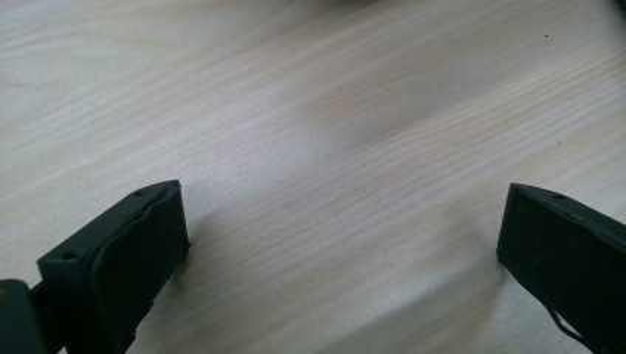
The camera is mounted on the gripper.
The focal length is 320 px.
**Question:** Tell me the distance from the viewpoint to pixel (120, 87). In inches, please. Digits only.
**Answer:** 4.7

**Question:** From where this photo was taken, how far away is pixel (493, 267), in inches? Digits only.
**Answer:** 3.8

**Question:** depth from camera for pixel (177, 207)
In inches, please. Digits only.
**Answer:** 3.2

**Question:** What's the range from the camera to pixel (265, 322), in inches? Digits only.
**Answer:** 3.6

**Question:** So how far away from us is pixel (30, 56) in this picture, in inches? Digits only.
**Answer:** 4.9

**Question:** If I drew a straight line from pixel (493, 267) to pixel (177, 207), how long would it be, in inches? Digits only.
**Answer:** 3.7

